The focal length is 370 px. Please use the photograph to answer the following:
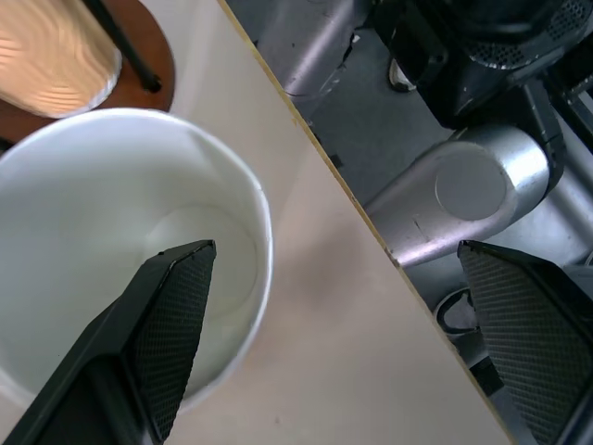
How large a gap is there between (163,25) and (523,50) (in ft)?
0.744

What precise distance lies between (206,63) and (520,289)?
0.169m

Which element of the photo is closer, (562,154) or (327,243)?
(327,243)

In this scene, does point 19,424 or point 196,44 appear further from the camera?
point 196,44

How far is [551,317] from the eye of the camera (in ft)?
0.222

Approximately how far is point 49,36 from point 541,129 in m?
0.303

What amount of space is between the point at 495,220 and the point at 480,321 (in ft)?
0.728

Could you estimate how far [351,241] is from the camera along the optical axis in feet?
0.546

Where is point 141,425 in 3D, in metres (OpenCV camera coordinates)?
(-0.027, 0.036, 0.064)

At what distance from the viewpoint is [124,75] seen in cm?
17.7

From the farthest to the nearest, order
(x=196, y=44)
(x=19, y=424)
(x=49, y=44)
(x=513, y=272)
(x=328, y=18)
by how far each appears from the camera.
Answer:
1. (x=328, y=18)
2. (x=196, y=44)
3. (x=49, y=44)
4. (x=513, y=272)
5. (x=19, y=424)

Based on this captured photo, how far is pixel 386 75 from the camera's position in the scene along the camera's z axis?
98.2 centimetres

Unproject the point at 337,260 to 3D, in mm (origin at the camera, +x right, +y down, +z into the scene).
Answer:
(19, 17, 165)

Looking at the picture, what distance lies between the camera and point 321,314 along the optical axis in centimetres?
16.2

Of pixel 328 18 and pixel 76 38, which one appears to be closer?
pixel 76 38

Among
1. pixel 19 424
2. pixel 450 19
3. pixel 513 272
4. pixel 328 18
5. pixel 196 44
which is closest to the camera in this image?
pixel 19 424

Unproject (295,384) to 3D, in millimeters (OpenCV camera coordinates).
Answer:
(0, 70, 157)

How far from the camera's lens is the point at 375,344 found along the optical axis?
0.525 feet

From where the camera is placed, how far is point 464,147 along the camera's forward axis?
0.286 meters

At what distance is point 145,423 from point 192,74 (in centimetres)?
16.3

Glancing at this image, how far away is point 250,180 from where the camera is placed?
0.107 meters

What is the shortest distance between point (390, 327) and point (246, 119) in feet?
0.384

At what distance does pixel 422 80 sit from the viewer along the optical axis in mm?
285
